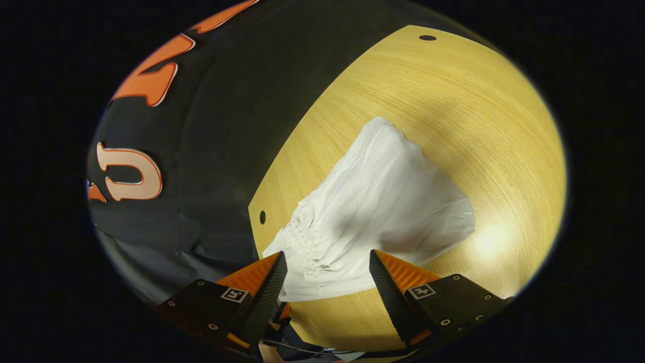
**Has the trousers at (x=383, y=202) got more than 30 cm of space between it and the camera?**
No

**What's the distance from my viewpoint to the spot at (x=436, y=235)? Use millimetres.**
141 mm

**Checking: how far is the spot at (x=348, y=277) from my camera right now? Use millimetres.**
215 mm

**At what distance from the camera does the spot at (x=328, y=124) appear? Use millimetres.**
373 mm

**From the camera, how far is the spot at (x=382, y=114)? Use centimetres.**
26.2 cm

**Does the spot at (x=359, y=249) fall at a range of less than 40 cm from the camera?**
Yes

